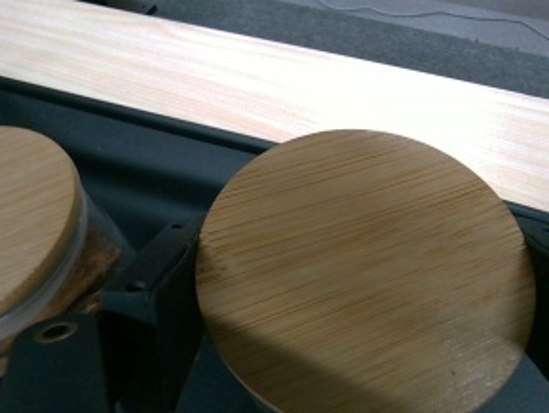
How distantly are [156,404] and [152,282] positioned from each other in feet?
0.07

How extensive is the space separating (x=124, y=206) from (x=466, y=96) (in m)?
0.22

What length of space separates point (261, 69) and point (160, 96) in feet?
0.24

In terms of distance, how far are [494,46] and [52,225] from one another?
1542mm

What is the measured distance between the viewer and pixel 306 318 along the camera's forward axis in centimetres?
7.5

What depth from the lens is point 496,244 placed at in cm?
8.3

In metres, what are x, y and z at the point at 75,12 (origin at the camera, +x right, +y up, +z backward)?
(-0.164, 0.161, -0.360)

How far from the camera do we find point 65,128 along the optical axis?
0.26m

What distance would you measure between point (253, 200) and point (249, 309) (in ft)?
0.08

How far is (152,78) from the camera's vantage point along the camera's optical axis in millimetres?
302

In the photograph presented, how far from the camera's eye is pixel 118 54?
322 mm

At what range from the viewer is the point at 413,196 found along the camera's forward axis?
9.0 cm

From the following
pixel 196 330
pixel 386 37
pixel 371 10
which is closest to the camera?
pixel 196 330

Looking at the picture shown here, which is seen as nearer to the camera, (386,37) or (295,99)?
(295,99)

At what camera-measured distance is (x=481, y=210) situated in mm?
88

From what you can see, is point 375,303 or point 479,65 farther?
point 479,65

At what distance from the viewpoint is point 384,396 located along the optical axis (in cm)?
6.6

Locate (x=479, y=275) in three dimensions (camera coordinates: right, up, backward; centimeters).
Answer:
(4.1, -1.4, -7.9)

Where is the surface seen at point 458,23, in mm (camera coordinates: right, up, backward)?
(654, 648, -1407)

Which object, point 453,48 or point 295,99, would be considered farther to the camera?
point 453,48

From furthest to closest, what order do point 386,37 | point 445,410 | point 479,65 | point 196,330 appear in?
point 386,37 > point 479,65 > point 196,330 > point 445,410

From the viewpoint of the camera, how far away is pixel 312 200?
9.2cm

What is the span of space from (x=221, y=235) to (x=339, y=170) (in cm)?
3.1
